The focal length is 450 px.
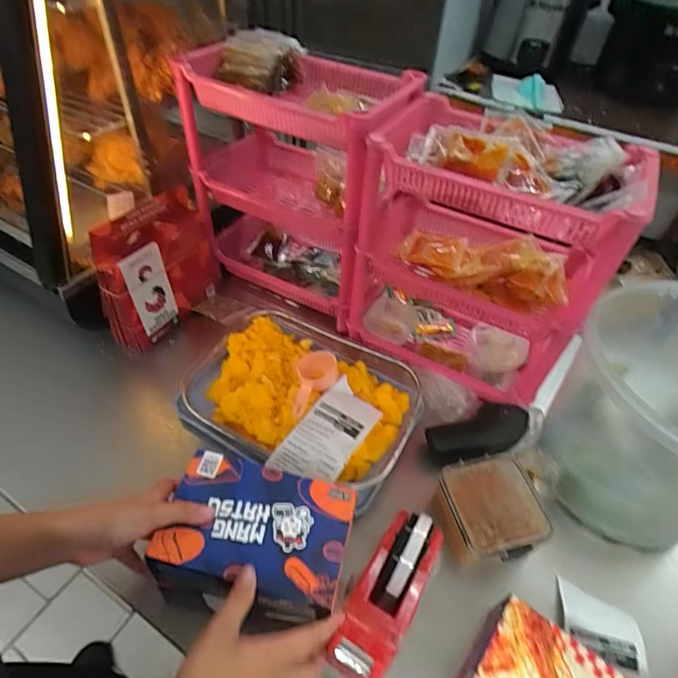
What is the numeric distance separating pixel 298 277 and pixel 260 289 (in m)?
0.07

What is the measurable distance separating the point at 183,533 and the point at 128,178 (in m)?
0.54

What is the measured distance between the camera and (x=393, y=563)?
42.9 centimetres

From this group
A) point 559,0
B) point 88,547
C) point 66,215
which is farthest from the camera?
point 559,0

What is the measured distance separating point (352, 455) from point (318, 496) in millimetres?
117

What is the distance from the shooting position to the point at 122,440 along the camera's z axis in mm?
859

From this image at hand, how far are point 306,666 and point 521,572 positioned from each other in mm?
282

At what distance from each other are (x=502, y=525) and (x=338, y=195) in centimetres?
52.3

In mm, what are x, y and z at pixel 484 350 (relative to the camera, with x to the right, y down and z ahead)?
(230, 19, 710)

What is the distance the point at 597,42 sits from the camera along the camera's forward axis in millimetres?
1858

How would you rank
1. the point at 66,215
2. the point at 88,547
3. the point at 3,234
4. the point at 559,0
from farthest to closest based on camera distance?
the point at 559,0 > the point at 3,234 > the point at 66,215 > the point at 88,547

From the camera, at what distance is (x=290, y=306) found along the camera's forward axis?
0.78 m

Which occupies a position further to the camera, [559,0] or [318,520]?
[559,0]

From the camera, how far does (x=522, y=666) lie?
0.41 meters

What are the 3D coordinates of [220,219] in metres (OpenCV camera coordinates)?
(-0.212, -0.213, 0.806)

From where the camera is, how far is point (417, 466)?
627 mm

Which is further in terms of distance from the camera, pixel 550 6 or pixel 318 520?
pixel 550 6

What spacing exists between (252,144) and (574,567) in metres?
0.81

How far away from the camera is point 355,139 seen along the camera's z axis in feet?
1.74

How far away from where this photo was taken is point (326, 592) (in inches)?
15.36

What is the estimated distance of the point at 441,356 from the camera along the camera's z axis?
0.73 metres

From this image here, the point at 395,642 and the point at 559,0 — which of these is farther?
the point at 559,0

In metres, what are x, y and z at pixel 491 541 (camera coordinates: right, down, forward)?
(0.162, 0.215, 0.479)
